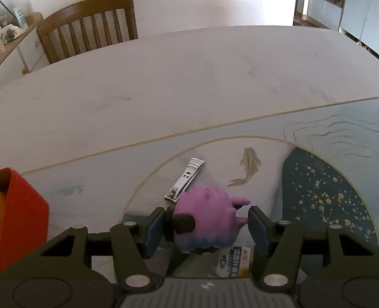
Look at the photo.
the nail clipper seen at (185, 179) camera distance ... 22.2 cm
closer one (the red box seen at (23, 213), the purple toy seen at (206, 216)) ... The purple toy
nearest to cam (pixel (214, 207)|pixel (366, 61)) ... Pixel (214, 207)
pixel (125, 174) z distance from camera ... 23.9 cm
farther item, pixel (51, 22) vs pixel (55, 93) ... Pixel (51, 22)
